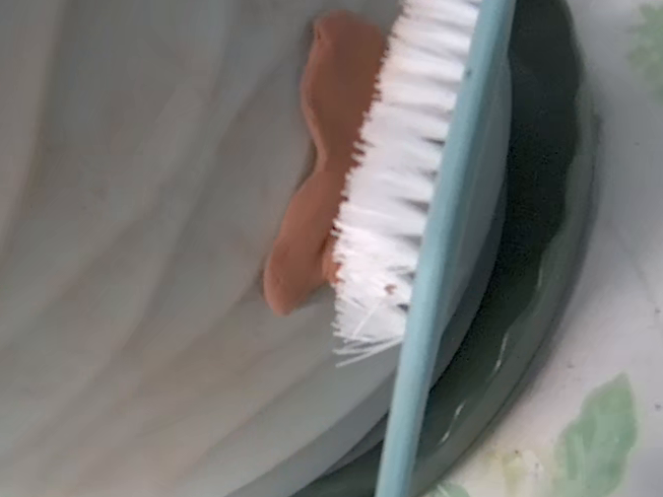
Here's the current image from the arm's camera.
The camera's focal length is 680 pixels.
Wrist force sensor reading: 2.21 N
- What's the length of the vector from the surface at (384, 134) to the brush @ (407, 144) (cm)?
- 0.4 cm
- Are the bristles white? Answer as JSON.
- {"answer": "yes"}
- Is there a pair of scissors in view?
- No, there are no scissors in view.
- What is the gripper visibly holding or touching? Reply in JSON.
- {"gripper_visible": false, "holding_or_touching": null}
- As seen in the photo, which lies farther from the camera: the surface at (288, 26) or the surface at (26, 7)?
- the surface at (288, 26)
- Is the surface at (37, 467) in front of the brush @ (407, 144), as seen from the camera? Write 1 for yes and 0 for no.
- 0
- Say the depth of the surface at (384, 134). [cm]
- 11.2 cm
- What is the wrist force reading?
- The wrist force reading is 2.21 N.
